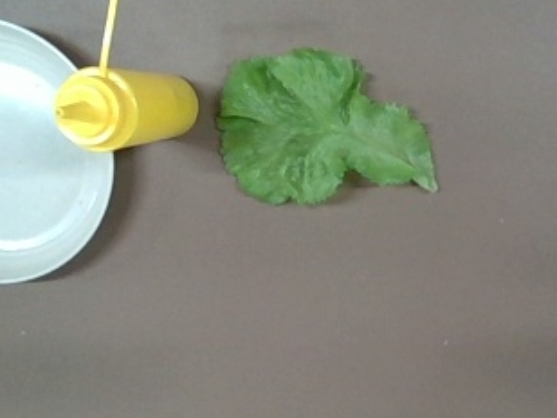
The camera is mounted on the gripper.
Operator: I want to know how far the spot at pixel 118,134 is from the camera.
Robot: 40.0 centimetres
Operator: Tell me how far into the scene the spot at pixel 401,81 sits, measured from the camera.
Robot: 50.7 centimetres
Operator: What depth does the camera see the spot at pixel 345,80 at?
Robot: 49.5 centimetres
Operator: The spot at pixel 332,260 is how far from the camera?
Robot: 53.5 centimetres
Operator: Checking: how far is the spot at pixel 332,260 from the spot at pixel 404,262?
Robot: 5.5 centimetres
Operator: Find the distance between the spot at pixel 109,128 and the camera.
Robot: 39.1 centimetres
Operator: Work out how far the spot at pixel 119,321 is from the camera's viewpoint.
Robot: 56.9 centimetres
